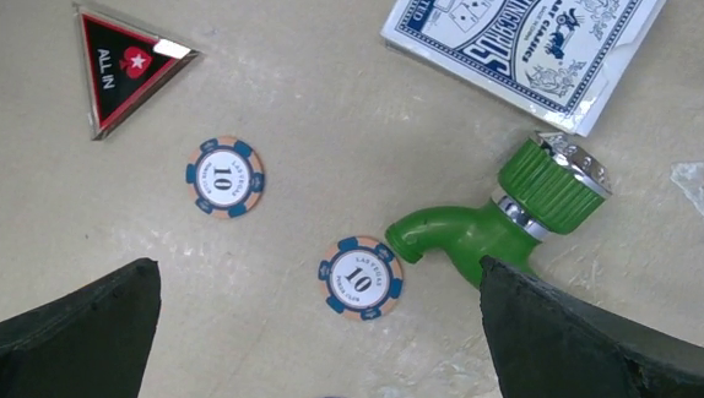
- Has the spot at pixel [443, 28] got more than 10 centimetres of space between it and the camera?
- yes
